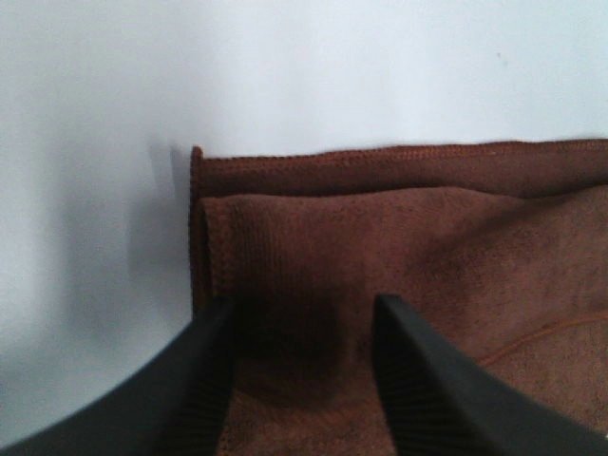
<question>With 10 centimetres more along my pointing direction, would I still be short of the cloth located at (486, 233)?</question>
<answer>No</answer>
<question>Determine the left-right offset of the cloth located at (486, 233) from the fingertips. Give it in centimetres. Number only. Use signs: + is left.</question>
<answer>-7</answer>
